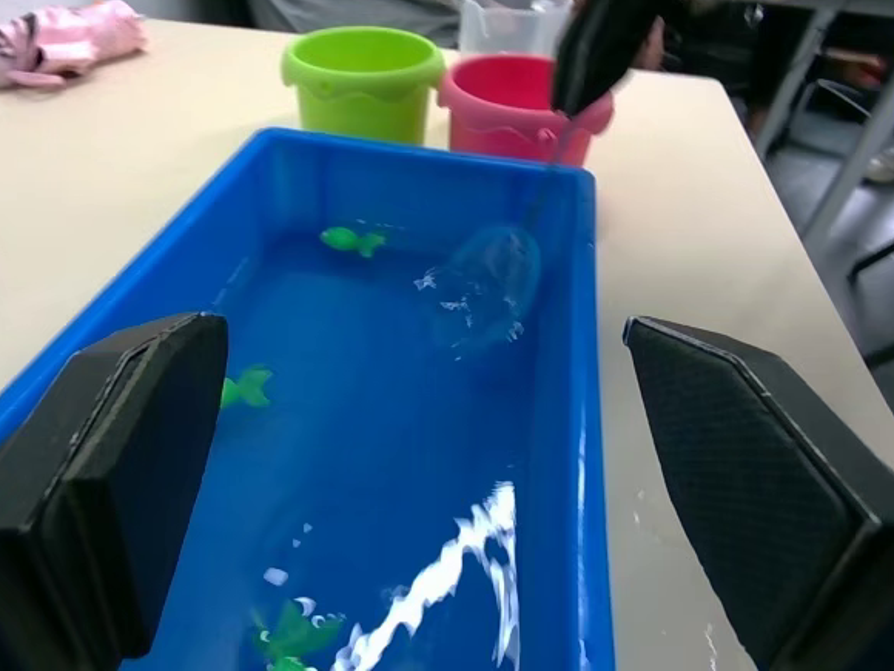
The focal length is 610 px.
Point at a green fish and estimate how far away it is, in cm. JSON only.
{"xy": [338, 238], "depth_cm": 37.4}
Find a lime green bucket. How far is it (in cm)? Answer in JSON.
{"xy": [366, 80], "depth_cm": 40.6}
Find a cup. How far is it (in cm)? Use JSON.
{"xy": [506, 16], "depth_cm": 52.0}
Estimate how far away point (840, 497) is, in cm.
5.8
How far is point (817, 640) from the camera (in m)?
0.06
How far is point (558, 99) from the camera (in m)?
0.29
